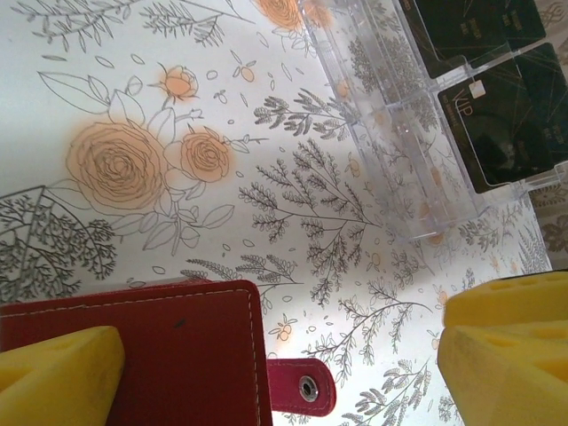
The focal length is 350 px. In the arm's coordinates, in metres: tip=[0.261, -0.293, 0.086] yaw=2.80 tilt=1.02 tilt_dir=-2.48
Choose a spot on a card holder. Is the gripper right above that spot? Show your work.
Card holder: at (178, 347)
Going straight down, the gripper lands at: (251, 340)
Offset right in the image ≈ -0.020 m
Offset up in the image ≈ -0.002 m
Image right, in the arm's axes = (cos(yaw), sin(yaw)) = (cos(2.80), sin(2.80)) = (-0.942, 0.335)
Image up, in the arm's axes = (-sin(yaw), cos(yaw)) = (-0.335, -0.942)
Move = offset right * image right + offset up * image up = -0.020 * (-0.942, 0.335) + (-0.002) * (-0.335, -0.942) = (0.020, -0.005) m
Target = tip + move = (0.261, -0.293) + (0.020, -0.005) = (0.281, -0.298) m
Length of the move = sqrt(0.020^2 + (-0.005)^2) = 0.021 m
Lined up (within 0.02 m)? 0.021 >= 0.02, so no
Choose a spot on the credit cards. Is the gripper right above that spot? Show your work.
Credit cards: at (501, 143)
Going straight down, the gripper lands at: (251, 340)
Offset right in the image ≈ 0.203 m
Offset up in the image ≈ 0.136 m
Image right, in the arm's axes = (cos(yaw), sin(yaw)) = (cos(2.80), sin(2.80)) = (-0.942, 0.335)
Image up, in the arm's axes = (-sin(yaw), cos(yaw)) = (-0.335, -0.942)
Move = offset right * image right + offset up * image up = 0.203 * (-0.942, 0.335) + 0.136 * (-0.335, -0.942) = (-0.237, -0.060) m
Target = tip + move = (0.261, -0.293) + (-0.237, -0.060) = (0.024, -0.353) m
Length of the move = sqrt((-0.237)^2 + (-0.060)^2) = 0.244 m
Lined up (within 0.02 m)? 0.244 >= 0.02, so no
